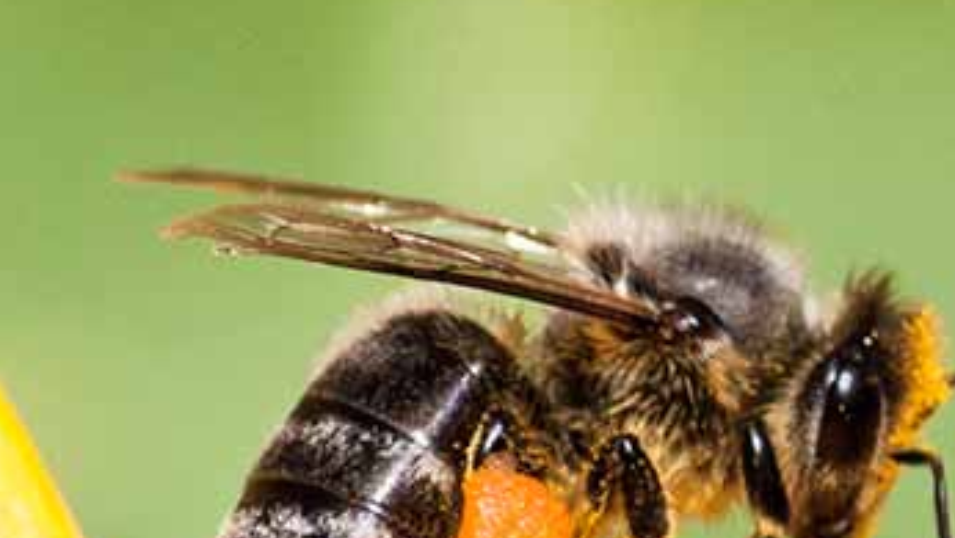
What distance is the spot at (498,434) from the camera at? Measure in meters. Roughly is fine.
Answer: 0.10
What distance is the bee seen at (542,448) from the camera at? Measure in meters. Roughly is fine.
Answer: 0.10
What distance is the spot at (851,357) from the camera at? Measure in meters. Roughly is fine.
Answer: 0.11
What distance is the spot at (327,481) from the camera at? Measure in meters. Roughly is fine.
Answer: 0.10
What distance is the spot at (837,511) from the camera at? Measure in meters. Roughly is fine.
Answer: 0.11
